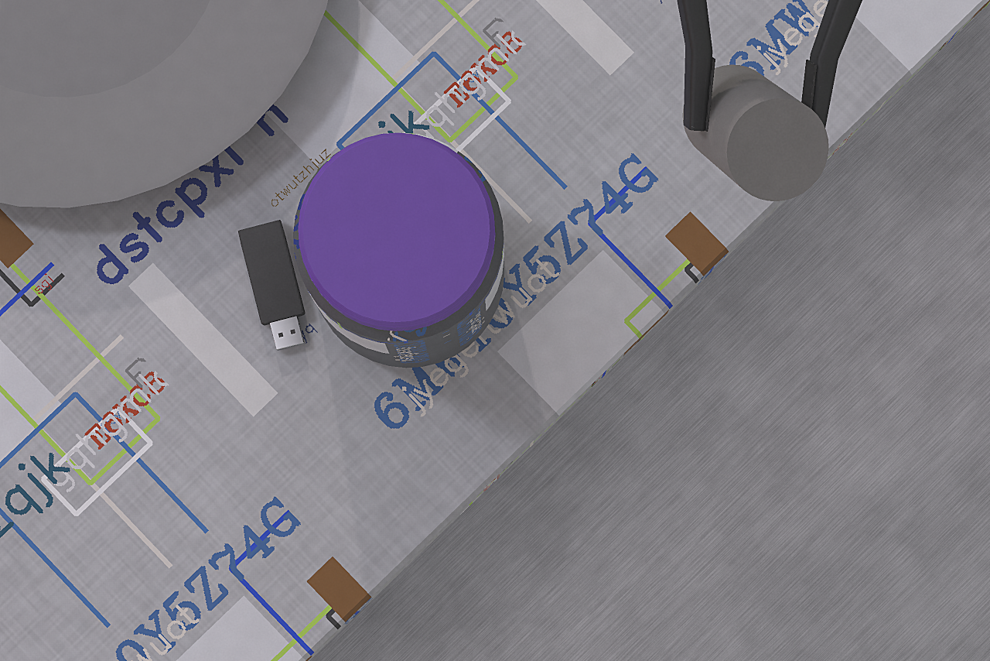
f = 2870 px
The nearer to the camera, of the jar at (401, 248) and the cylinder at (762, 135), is the cylinder.
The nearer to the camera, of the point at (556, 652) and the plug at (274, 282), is the plug at (274, 282).
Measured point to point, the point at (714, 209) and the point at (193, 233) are 0.7 feet apart.
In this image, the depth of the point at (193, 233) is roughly 4.0 feet.
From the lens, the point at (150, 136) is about 4.0 feet away.
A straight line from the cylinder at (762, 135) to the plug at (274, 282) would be 1.3 feet long.
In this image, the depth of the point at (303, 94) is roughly 4.0 feet.
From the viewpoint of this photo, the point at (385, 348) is 3.7 feet away.
